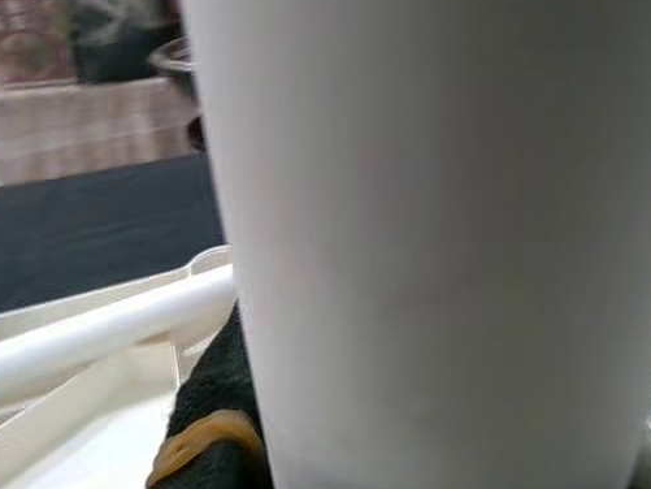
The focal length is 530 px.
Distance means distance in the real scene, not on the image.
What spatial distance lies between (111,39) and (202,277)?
2.438 ft

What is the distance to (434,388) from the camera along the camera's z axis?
5.1 centimetres

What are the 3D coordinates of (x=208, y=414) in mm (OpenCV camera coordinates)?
(-15, 22, 69)

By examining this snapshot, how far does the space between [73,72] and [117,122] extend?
0.373ft

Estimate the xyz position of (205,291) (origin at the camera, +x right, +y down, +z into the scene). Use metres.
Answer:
(-0.075, 0.030, 0.335)

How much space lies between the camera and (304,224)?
48mm

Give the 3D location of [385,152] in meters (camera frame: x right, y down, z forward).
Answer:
(0.005, -0.007, 0.042)

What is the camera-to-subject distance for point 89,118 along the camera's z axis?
3.080 ft

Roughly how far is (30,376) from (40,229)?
276 mm

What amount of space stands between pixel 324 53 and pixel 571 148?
21 millimetres

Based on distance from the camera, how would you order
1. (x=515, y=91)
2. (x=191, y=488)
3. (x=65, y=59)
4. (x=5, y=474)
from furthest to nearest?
(x=65, y=59), (x=5, y=474), (x=191, y=488), (x=515, y=91)

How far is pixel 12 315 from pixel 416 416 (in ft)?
1.221

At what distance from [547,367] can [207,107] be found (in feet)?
0.139

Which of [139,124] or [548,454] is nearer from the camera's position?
[548,454]

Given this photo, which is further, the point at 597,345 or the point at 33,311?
the point at 33,311

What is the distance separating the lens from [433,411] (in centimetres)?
5.2

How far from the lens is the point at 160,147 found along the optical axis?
0.967 metres

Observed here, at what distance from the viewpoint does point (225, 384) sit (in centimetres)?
7.0

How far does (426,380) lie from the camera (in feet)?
0.167

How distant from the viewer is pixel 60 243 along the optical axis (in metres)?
0.505

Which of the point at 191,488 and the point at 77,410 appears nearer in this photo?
the point at 191,488

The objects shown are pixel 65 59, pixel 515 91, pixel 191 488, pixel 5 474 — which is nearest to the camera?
pixel 515 91

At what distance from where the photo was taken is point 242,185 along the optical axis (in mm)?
52
